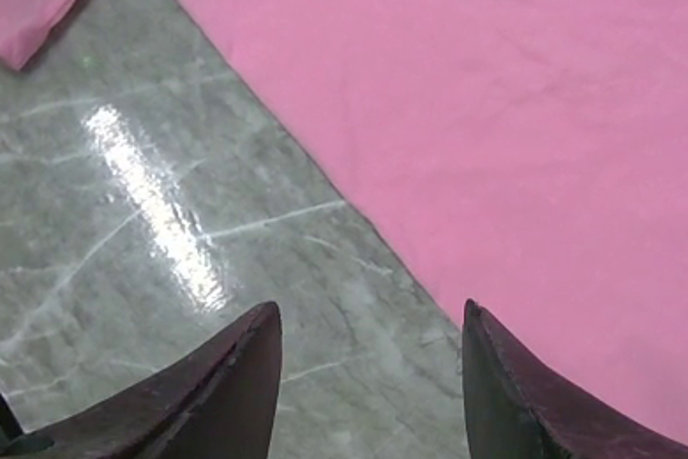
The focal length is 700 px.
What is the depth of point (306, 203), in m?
0.342
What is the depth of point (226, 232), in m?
0.343
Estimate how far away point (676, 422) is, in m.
0.321
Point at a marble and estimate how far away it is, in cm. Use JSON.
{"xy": [103, 202], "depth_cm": 34.8}
